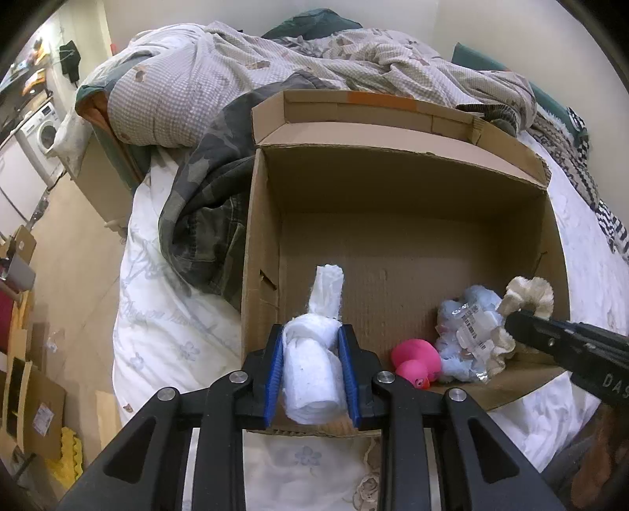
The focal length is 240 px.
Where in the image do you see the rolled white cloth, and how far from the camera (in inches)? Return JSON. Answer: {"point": [311, 370], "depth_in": 3.5}
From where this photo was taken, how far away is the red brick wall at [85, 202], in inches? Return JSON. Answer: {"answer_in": null}
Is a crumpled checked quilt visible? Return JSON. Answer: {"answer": true}
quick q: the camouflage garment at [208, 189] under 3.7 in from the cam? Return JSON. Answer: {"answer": false}
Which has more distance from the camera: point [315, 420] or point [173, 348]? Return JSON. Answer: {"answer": "point [173, 348]"}
